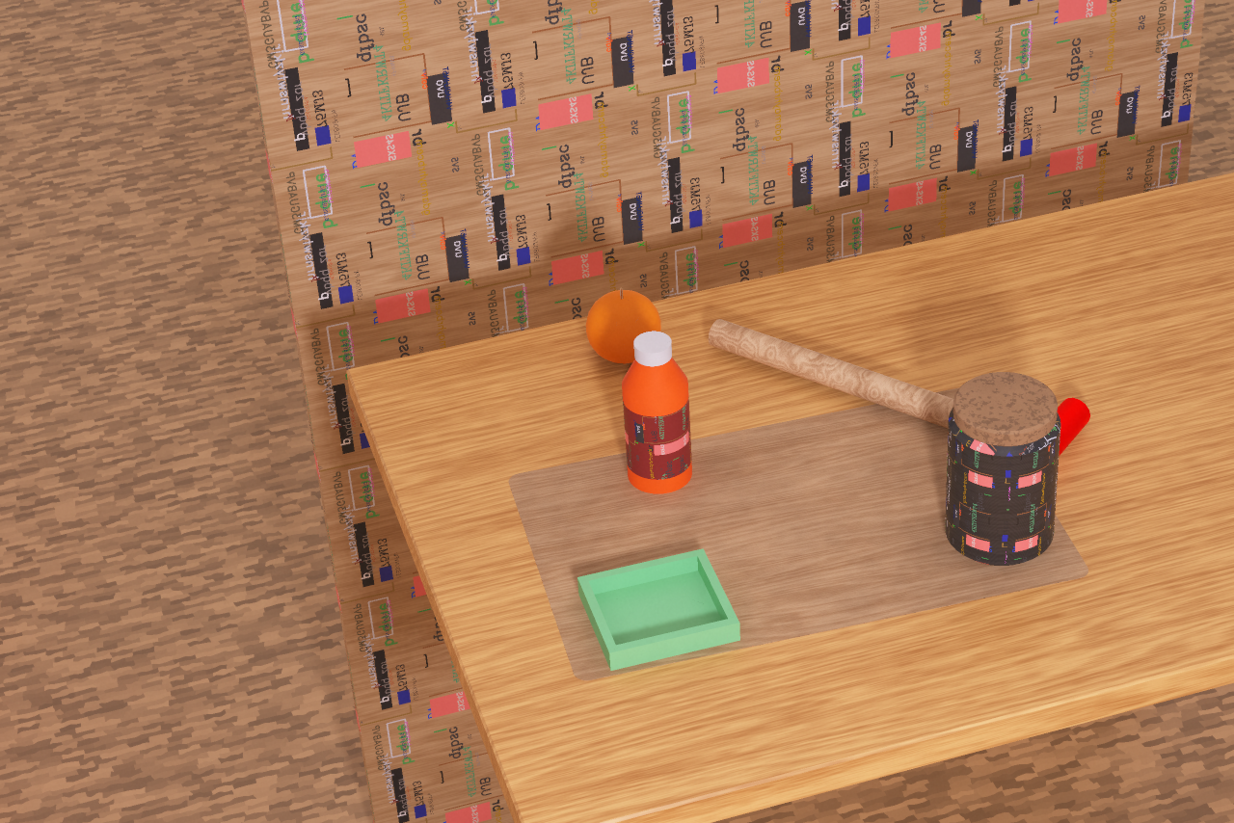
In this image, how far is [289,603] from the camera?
3340mm

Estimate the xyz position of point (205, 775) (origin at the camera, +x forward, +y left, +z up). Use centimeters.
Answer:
(309.6, 50.0, -44.3)

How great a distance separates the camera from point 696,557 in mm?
1988

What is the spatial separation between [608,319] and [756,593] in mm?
328

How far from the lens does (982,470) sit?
1.927m

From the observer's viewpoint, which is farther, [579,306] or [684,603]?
[579,306]

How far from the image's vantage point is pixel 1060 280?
2.291 meters

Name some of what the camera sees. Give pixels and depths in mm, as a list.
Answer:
- tray (657, 609): 1962 mm
- jar (1002, 468): 1920 mm

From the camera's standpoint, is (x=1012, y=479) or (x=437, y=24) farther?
(x=437, y=24)

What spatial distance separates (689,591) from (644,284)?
0.683 metres

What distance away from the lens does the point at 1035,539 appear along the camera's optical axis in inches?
77.58

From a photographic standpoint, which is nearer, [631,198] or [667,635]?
[667,635]

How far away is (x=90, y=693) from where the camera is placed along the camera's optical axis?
3.224 metres

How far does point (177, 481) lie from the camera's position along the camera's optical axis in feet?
11.682

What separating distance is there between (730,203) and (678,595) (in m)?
0.702

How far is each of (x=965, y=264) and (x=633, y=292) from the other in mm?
323

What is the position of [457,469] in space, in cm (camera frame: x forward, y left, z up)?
(212.0, 13.3, -4.9)

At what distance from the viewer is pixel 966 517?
6.447 ft
